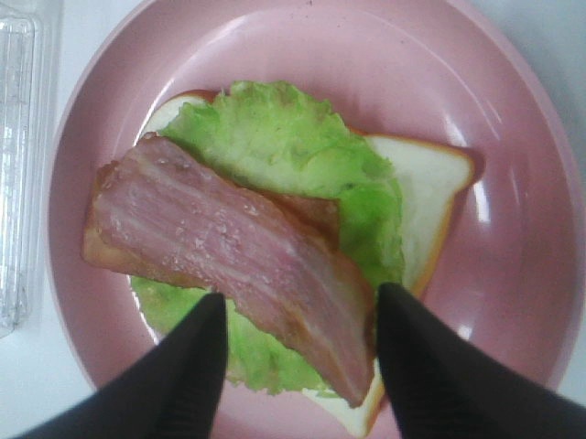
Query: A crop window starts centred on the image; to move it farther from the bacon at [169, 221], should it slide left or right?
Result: Right
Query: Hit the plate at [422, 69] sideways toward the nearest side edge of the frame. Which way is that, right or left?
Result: Right
